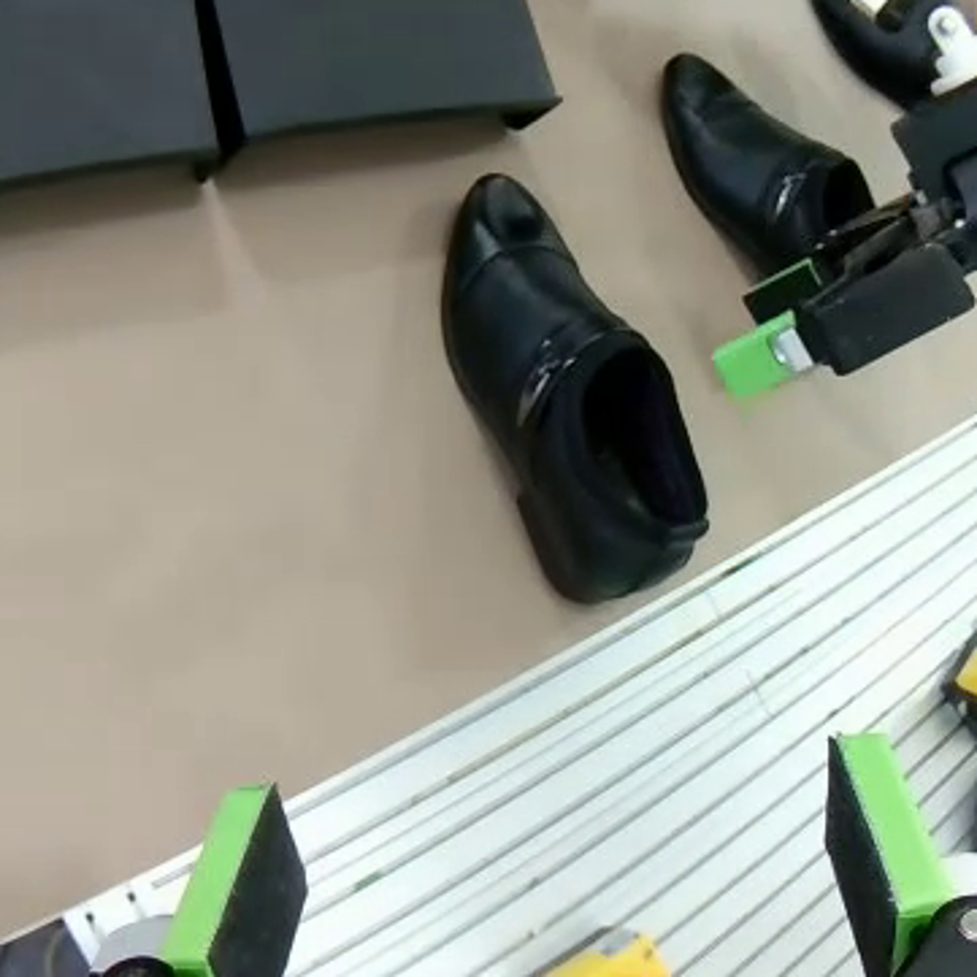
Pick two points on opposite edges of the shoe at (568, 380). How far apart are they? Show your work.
Physical size ≈ 10.5 cm
Edges: (481, 421), (648, 344)
Size in pixels = √((648 - 481)² + (421 - 344)²) = 184 px
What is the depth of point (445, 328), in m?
0.58
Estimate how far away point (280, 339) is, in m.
0.53
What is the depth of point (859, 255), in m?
0.36
